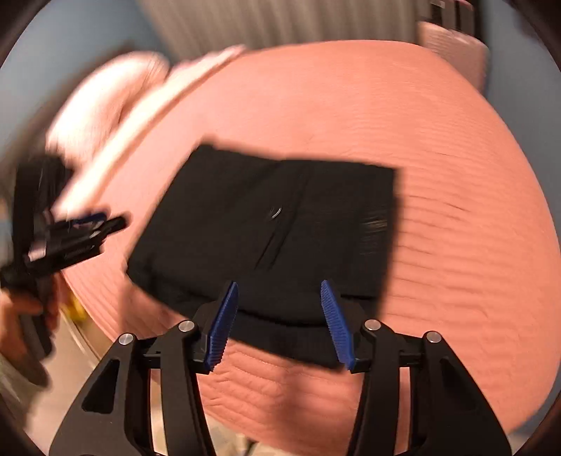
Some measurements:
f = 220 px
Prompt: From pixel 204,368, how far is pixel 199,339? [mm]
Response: 14 mm

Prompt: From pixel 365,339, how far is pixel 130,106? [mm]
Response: 1363 mm

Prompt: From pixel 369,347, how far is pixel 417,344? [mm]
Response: 22 mm

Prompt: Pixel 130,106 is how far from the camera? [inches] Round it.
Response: 33 in

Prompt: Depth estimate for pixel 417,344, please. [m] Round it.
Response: 0.07 m

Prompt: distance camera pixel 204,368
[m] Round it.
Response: 0.06 m

